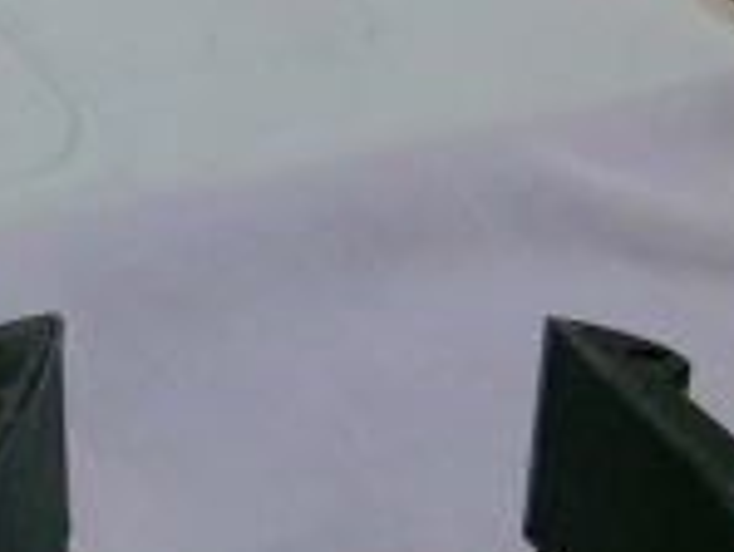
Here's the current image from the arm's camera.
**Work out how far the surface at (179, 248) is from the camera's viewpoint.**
The camera is 198 mm from the surface at (179, 248).

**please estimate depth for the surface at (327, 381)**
I'd say 199 mm.

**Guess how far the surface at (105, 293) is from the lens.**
Roughly 183 mm from the viewpoint.

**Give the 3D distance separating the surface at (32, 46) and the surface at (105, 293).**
Approximately 104 mm.

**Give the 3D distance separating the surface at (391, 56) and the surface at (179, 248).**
Estimated: 154 mm.

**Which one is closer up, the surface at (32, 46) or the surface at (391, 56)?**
Should be the surface at (32, 46).

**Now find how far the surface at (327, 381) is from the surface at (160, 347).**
I get 33 mm.

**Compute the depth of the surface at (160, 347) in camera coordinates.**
Maybe 184 mm.

